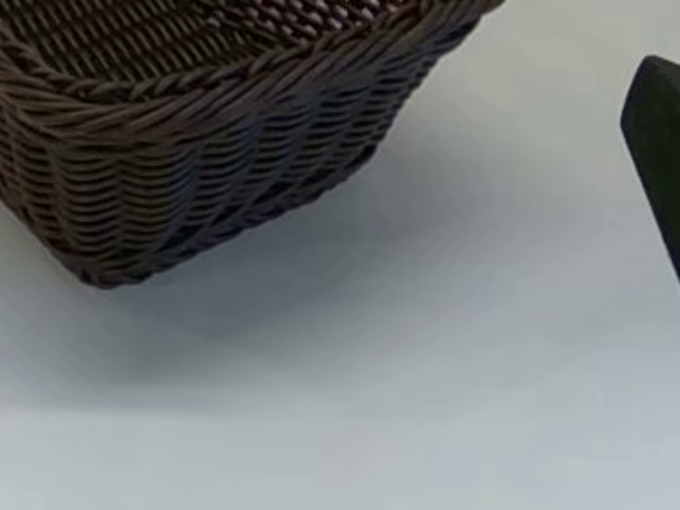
Comparing the spot at 525,468 with the spot at 375,246, the object at greater depth is the spot at 375,246.
The spot at 174,509 is at a depth of 30.8 centimetres.
Going straight from the spot at 474,505 to the spot at 375,246 covers 10.4 centimetres.
distance from the spot at 525,468 to the spot at 174,509 is roughly 10.1 centimetres
distance from the spot at 401,272 to the spot at 539,459 is roughly 7.9 centimetres
Comparing the spot at 401,272 with the spot at 474,505, the object at greater depth is the spot at 401,272.
The spot at 539,459 has a depth from the camera of 34.0 centimetres.
Along the camera's viewing axis, the spot at 276,312 is 36.7 centimetres out.
